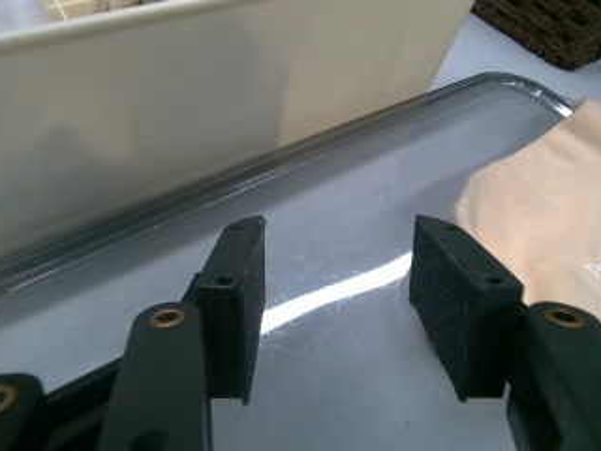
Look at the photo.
| the spot at <25, 96> camera range | 96 mm |
| depth to the flat sock at pixel <577, 215> | 169 mm |
| farther from viewpoint the spot at <245, 205> vs the spot at <494, 356> | The spot at <245, 205> |
| the spot at <536, 186> depth (from camera) | 173 mm |
| z offset the spot at <585, 143> from the spot at <96, 179> | 59 mm |
| the spot at <585, 143> to the flat sock at pixel <577, 215> dist | 41 mm |
